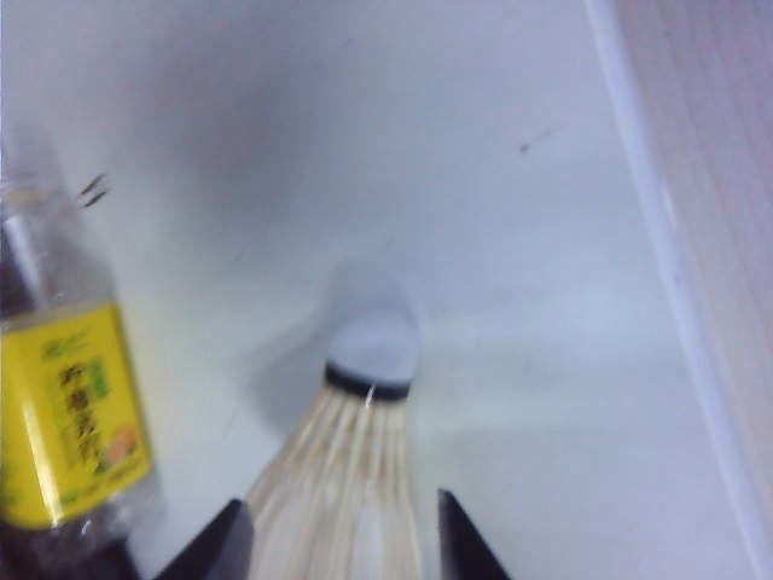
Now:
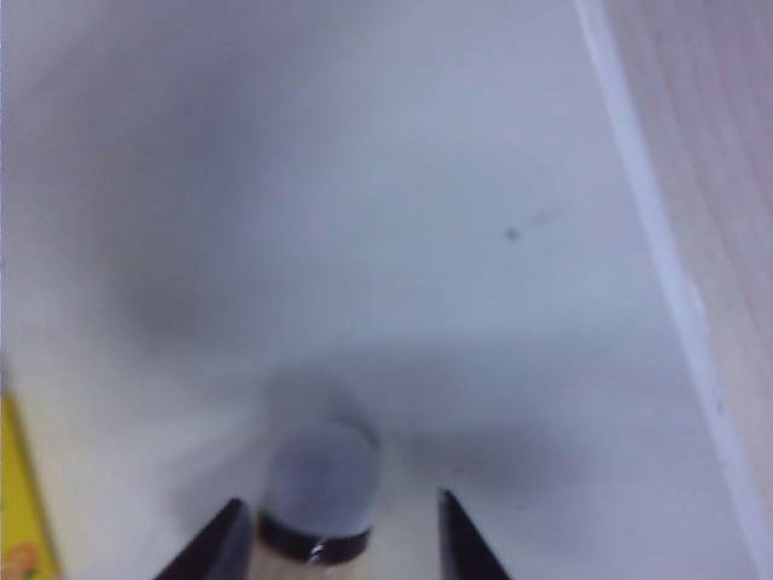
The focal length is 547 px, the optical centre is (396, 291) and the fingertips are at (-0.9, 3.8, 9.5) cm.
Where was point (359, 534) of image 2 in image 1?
[401, 385]
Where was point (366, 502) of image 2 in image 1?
[407, 363]
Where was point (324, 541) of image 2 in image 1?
[374, 386]
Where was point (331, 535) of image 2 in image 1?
[382, 381]
